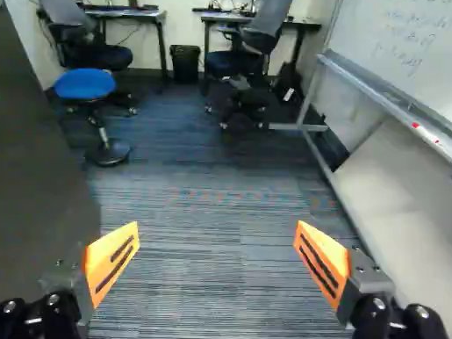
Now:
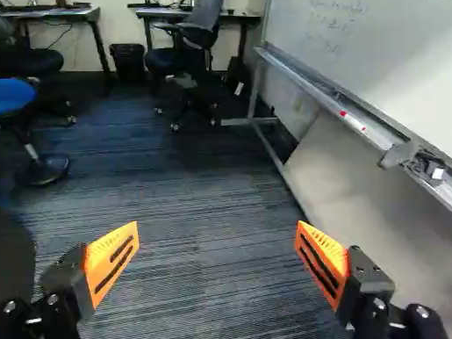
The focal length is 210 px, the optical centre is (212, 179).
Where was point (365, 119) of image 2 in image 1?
[438, 133]
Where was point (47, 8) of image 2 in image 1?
[121, 8]
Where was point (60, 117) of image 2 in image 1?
[123, 107]
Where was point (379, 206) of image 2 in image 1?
[440, 225]
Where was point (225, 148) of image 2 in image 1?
[271, 151]
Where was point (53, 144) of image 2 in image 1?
[118, 131]
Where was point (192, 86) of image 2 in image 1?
[246, 88]
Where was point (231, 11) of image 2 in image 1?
[291, 18]
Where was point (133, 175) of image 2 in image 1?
[184, 166]
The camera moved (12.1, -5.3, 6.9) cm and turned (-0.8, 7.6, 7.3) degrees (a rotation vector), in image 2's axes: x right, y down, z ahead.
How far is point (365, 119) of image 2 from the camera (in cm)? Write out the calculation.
Match in image 1: (438, 133)
Lens distortion: too large to triangulate
Estimated depth ≈ 71.5 cm
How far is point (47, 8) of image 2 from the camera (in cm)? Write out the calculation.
Match in image 1: (121, 8)
Lens distortion: too large to triangulate
Estimated depth ≈ 201.0 cm
